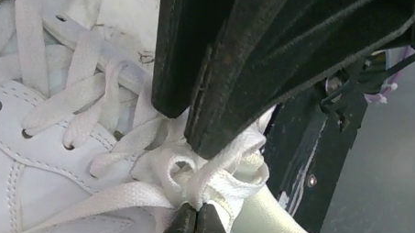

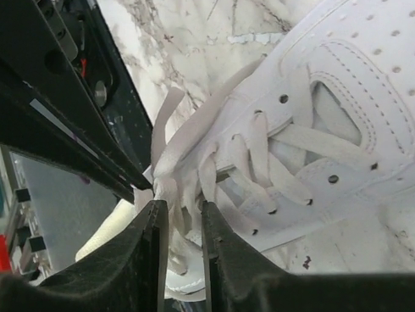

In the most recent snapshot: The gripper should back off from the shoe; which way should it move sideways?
left
